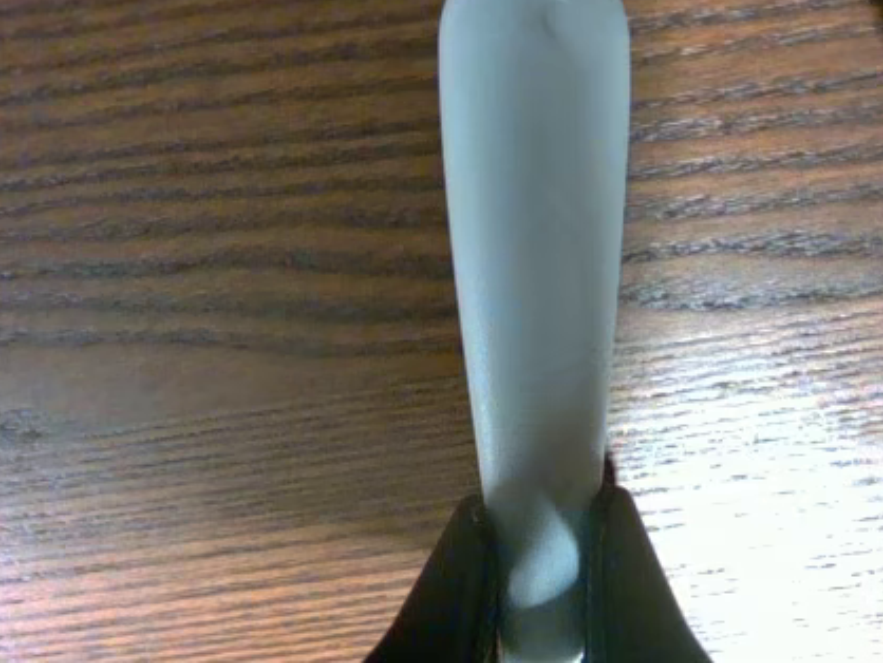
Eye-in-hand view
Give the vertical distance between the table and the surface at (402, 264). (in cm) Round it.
0
